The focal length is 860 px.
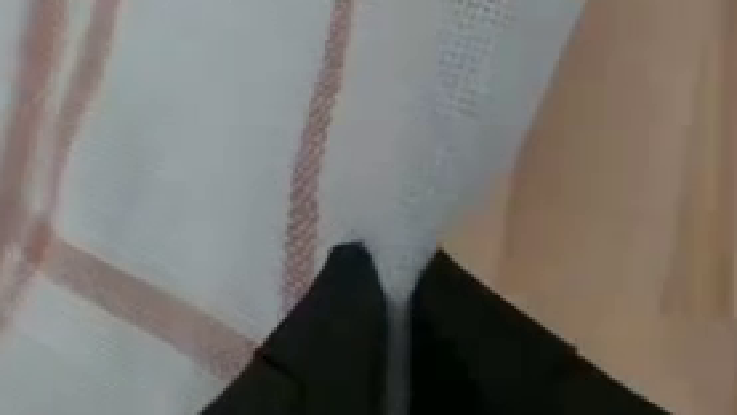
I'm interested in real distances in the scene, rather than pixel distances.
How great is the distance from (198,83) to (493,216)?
0.260 feet

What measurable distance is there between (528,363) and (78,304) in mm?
103

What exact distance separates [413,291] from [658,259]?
0.14 metres

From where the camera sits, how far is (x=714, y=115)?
21.0cm

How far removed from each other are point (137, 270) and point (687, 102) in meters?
0.13

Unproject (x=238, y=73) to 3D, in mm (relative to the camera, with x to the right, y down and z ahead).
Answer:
(-23, -24, 148)

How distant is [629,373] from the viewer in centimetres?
21.9

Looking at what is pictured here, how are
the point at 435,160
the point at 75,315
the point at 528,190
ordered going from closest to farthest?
the point at 435,160 < the point at 75,315 < the point at 528,190

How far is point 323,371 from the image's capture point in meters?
0.07

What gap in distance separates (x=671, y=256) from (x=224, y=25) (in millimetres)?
126

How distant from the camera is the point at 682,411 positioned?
0.23m

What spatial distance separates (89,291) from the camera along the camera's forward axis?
0.15m

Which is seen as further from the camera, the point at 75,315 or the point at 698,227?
the point at 698,227

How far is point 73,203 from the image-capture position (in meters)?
0.16

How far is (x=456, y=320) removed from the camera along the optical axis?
8.5 cm

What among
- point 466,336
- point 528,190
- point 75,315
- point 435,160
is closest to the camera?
point 466,336

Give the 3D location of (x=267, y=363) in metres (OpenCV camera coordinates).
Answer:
(-0.009, 0.013, 0.073)

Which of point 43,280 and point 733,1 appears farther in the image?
point 733,1

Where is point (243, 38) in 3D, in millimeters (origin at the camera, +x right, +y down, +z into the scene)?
(-22, -30, 149)

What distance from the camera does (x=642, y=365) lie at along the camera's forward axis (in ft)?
0.72

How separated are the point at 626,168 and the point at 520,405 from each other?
14.9 cm

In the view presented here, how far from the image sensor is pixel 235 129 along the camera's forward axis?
147mm
